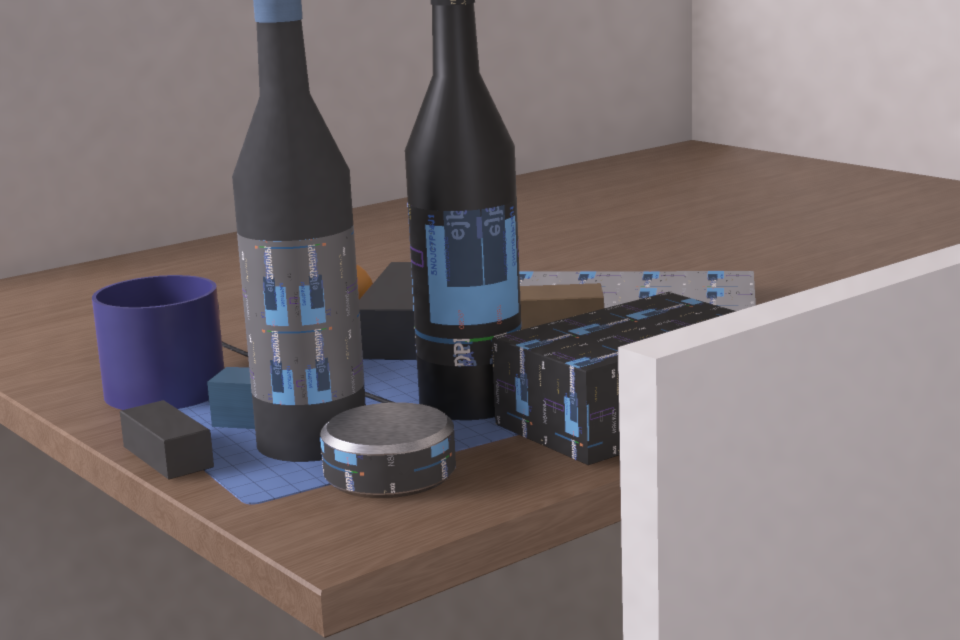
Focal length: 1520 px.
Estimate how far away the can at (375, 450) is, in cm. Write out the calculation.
Real span ≈ 8.2 cm
Endpoints: (322, 455), (454, 445)
Apparent span = √((454 − 322)² + (455 − 445)²) = 132 px
Depth = focal length × real span / apparent span = 1520 × 8.2 / 132 = 94.4 cm
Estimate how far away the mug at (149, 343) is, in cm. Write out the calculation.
Real span ≈ 8.8 cm
Endpoints: (98, 348), (220, 337)
Apparent span = √((220 − 98)² + (348 − 337)²) = 122 px
Depth = focal length × real span / apparent span = 1520 × 8.8 / 122 = 109.6 cm
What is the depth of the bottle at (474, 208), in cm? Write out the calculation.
Real span ≈ 7.4 cm
Endpoints: (408, 211), (516, 207)
Apparent span = √((516 − 408)² + (211 − 207)²) = 108 px
Depth = focal length × real span / apparent span = 1520 × 7.4 / 108 = 104.1 cm
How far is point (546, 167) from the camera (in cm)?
192.5
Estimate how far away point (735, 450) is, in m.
0.595
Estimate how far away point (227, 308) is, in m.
1.370
